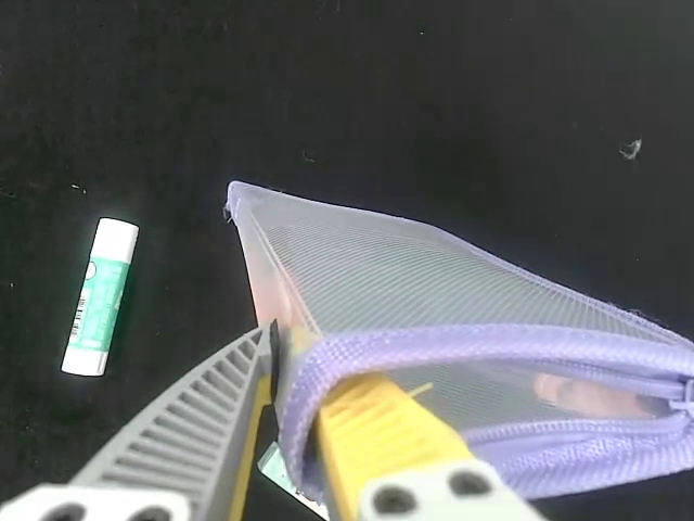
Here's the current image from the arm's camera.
Measured end to end, the glue stick near [101, 296] is approximately 8.3 cm.
